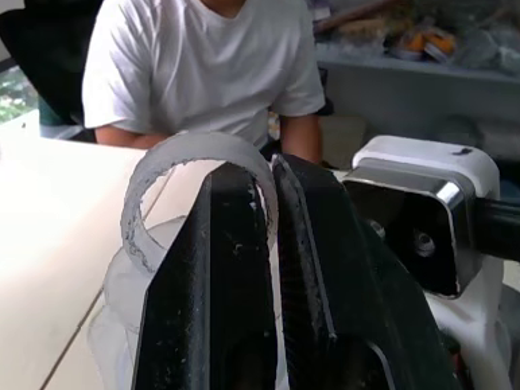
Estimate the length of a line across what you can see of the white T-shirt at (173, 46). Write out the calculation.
Real span ≈ 46.5 cm
Endpoints: (92, 38), (316, 61)
Span in pixels = √((316 − 92)² + (61 − 38)²) = 225 px
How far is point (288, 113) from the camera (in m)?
1.16
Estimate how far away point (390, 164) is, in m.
0.18
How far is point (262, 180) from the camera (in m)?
0.09
